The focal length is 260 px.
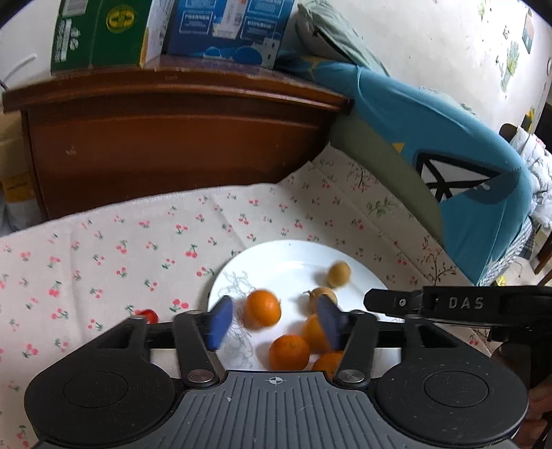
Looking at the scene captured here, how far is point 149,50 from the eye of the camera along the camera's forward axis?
23.7 centimetres

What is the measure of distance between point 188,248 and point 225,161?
0.15 metres

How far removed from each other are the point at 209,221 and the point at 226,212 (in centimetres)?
2.9

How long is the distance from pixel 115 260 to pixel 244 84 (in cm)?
24.8

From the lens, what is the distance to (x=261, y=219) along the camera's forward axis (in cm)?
34.0

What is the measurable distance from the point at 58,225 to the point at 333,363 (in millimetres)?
324

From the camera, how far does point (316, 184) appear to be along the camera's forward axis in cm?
38.9

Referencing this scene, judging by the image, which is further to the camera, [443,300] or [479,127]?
[479,127]

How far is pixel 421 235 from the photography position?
28.6 cm

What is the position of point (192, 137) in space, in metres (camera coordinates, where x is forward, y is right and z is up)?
(0.306, -0.110, 0.132)

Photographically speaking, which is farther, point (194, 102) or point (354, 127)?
point (354, 127)

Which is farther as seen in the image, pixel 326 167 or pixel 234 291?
pixel 326 167

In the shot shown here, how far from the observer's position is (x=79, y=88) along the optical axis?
0.18 m

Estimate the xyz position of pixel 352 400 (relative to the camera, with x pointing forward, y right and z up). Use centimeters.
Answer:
(4.9, 1.8, -3.7)

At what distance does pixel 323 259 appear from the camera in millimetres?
301

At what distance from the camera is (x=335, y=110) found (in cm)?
35.7

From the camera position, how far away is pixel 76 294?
0.596 feet
